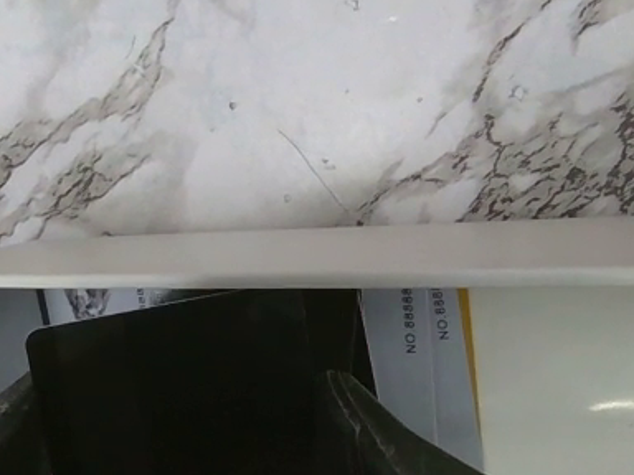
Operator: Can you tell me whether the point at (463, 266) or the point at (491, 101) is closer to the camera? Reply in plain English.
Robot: The closer one is the point at (463, 266).
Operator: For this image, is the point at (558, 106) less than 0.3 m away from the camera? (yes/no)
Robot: yes
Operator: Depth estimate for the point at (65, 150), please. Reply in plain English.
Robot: Around 0.230 m.
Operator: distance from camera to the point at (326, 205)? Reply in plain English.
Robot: I'd say 0.211 m.
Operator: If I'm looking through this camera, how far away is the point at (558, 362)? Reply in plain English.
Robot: It's about 0.198 m away.
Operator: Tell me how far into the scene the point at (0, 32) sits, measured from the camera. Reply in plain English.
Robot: Looks like 0.231 m.
